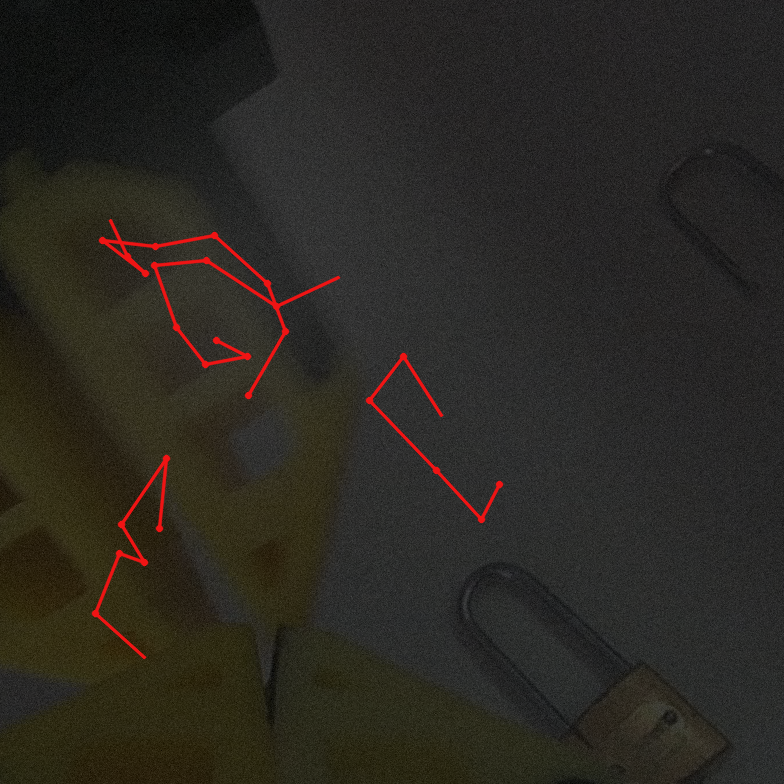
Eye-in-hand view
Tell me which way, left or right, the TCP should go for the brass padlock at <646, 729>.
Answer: right
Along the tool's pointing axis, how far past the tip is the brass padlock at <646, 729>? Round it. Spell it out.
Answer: eight centimetres
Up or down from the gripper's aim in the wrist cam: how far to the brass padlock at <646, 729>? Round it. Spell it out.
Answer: down by ten centimetres
